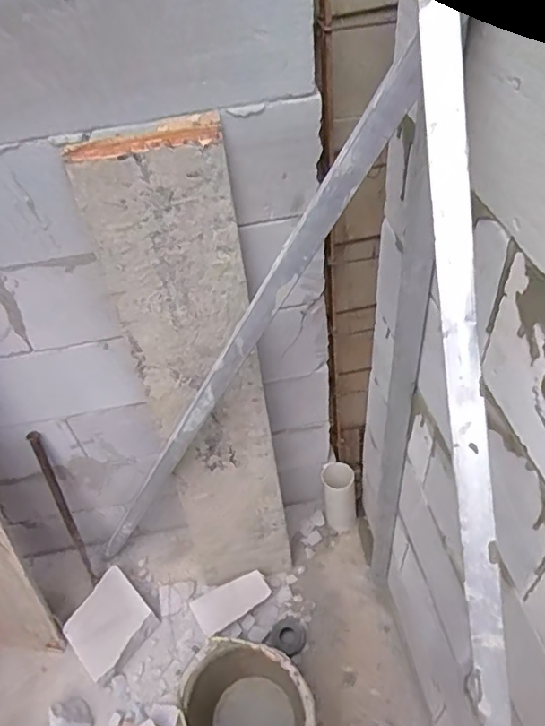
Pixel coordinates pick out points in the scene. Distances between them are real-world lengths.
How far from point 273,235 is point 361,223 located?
0.219 meters

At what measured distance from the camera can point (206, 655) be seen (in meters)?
1.226

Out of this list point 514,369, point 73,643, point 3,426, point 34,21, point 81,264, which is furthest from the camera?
point 73,643

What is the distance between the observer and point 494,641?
55.8 centimetres

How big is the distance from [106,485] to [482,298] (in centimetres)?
107.7

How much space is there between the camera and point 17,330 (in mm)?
1035

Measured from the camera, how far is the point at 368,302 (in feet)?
3.896

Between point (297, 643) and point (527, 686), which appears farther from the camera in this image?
point (297, 643)

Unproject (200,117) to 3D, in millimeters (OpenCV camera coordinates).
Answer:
(-103, -351, 794)

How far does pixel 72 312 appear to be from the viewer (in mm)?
996

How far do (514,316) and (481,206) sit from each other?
125 mm

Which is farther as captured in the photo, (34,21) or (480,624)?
(34,21)

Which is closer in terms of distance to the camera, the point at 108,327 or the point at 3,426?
the point at 108,327

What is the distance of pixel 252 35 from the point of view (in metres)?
0.731

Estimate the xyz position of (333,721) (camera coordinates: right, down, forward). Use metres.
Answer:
(0.144, 0.842, 1.300)

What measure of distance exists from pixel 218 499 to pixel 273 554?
27.7cm

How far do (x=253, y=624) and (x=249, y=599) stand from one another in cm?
6.2

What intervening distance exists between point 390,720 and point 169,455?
2.665ft

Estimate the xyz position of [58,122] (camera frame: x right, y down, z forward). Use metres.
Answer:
(-0.301, -0.338, 0.780)

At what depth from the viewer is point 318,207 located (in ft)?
2.228

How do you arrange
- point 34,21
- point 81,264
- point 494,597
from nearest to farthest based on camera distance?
1. point 494,597
2. point 34,21
3. point 81,264

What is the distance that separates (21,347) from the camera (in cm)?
105.5

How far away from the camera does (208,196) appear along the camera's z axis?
85.9 centimetres
